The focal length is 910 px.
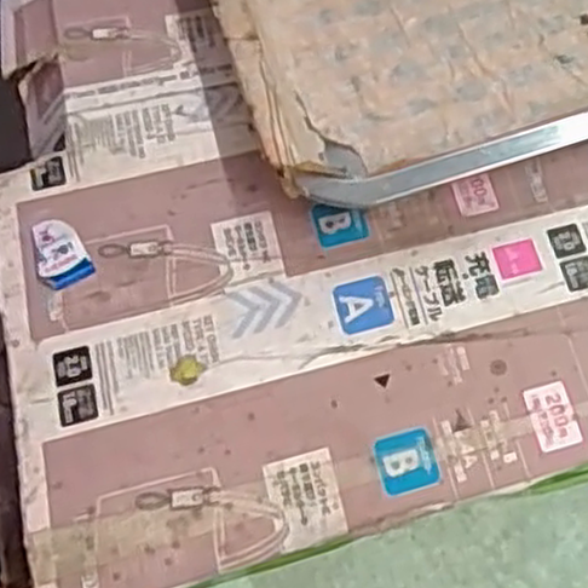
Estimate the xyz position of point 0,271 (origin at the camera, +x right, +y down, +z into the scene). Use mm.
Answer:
(-108, -10, 363)

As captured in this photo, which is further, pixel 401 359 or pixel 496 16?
pixel 496 16

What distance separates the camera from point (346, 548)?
0.312m

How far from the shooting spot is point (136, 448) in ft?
1.094

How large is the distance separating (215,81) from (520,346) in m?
0.168

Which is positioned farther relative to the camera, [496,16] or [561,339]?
[496,16]

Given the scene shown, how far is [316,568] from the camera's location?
0.311m

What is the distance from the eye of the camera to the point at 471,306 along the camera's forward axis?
342mm

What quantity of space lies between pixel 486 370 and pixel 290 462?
7.7cm

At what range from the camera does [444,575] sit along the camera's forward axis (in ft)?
1.016

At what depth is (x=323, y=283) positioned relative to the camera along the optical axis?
13.74 inches

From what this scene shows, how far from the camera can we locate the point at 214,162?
372 millimetres

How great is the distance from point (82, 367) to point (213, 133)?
0.105 m

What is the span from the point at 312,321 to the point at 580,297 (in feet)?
0.336

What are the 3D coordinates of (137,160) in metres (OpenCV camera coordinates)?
(-0.062, -0.054, 0.376)

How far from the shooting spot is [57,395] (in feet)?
1.123

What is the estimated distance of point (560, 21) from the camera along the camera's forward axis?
380mm

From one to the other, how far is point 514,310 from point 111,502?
0.157 meters

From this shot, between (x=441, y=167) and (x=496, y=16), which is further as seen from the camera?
(x=496, y=16)

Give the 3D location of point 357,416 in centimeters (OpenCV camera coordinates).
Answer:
(2.4, 4.3, 33.1)

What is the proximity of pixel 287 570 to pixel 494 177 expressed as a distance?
16.5 cm
